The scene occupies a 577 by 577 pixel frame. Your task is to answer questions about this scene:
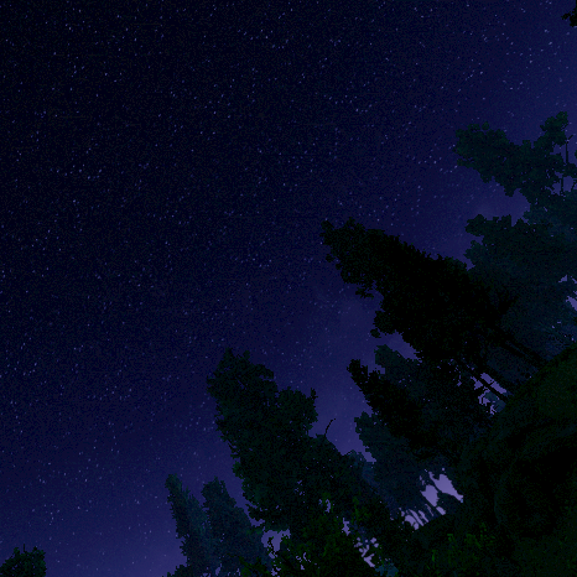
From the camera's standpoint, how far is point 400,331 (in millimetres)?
43715

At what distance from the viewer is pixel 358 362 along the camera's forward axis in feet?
152

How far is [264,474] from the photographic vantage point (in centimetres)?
7856

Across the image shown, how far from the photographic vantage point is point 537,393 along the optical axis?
959 inches

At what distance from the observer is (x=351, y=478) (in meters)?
67.9

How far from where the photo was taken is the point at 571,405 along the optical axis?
21272 millimetres

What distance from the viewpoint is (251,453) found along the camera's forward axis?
7064cm

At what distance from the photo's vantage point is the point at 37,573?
7378 cm

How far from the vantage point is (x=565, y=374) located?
74.6ft
